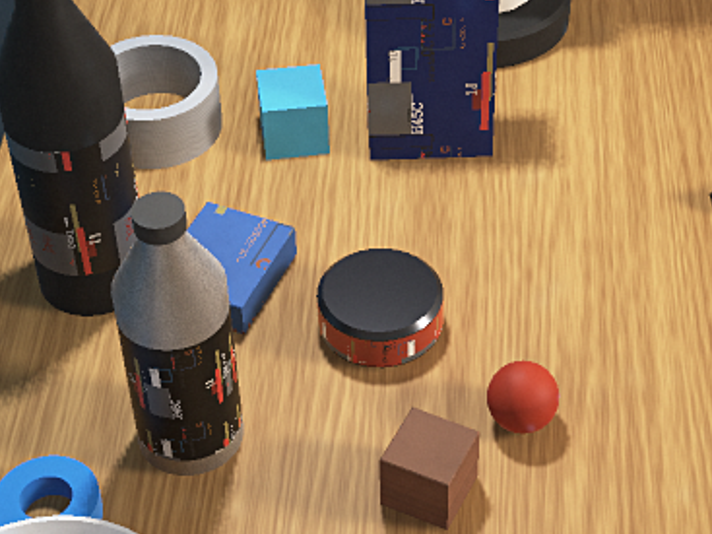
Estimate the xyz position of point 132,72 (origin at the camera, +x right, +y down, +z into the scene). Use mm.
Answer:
(-171, -149, 1309)

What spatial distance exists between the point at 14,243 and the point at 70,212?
13.7 cm

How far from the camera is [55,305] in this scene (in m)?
1.17

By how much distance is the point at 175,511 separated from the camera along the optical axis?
3.450 feet

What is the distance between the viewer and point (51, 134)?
1049 mm

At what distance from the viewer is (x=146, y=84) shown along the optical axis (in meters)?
1.32

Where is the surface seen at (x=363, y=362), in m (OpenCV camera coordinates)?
(0.005, 0.063, 1.121)

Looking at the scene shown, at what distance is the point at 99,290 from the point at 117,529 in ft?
0.70

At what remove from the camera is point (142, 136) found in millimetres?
1246

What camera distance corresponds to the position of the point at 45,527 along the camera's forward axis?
995 millimetres

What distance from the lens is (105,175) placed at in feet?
3.56

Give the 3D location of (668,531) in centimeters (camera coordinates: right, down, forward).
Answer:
(19.2, 16.3, 102.9)

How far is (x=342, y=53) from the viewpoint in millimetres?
1360

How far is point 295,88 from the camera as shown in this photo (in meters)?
1.26
